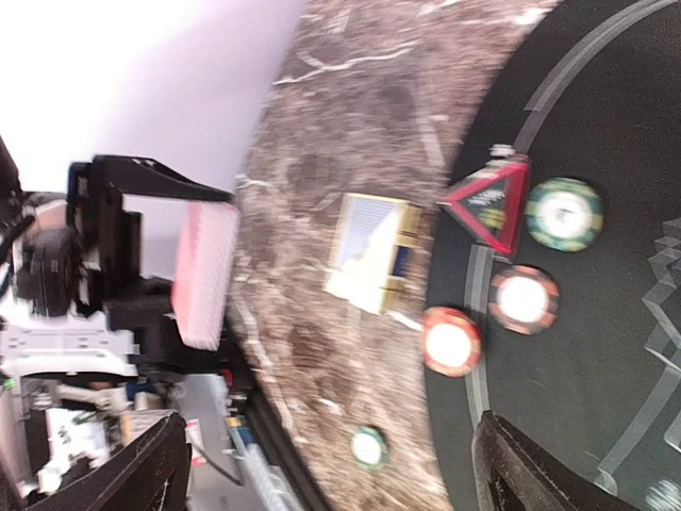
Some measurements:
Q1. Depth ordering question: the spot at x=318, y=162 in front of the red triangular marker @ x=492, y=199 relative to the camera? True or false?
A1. False

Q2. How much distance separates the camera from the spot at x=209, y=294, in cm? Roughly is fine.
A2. Depth: 15cm.

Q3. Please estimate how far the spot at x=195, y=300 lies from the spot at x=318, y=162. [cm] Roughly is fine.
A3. About 28cm apart.

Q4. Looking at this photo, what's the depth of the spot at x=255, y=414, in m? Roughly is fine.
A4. I'd say 0.45m.

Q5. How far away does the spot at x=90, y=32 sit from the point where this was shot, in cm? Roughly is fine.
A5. About 38cm from the camera.

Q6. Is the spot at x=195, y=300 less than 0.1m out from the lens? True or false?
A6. False

